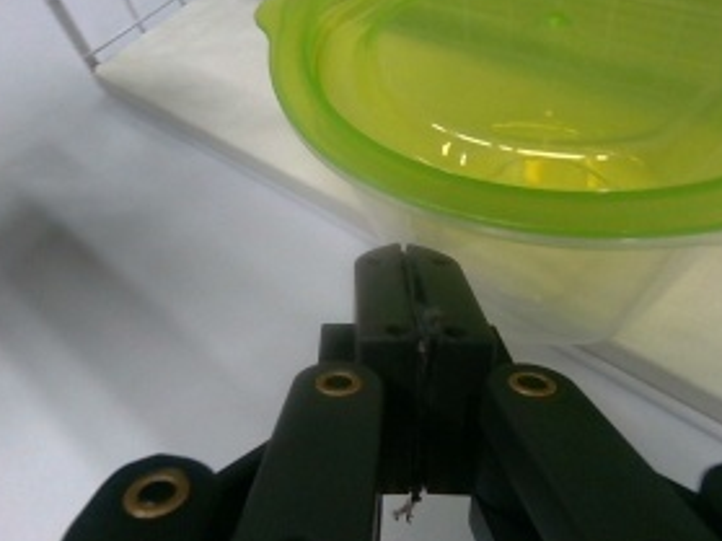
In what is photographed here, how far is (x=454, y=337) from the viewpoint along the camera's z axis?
7.6 cm

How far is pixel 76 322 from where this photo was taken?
0.576ft

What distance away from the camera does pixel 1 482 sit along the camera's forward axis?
0.147 m

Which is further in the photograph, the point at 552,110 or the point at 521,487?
the point at 552,110

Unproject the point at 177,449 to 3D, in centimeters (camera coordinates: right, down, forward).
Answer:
(-4.8, 4.6, 14.5)

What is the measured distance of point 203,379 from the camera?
15.6cm

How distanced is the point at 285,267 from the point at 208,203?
0.045 meters

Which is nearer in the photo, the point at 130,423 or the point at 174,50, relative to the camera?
the point at 130,423

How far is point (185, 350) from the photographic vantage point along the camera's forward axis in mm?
163

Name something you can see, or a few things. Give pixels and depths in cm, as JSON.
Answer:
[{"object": "tub", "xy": [604, 115], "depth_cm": 17.2}]

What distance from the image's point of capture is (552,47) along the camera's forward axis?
0.191 m

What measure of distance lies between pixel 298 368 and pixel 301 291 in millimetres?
26

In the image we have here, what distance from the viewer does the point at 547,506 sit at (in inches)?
2.21

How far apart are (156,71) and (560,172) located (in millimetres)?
166

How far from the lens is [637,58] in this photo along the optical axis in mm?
182

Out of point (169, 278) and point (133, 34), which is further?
point (133, 34)

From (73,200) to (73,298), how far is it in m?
0.049

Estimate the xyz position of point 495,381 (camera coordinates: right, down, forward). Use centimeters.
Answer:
(1.7, 1.4, 7.3)
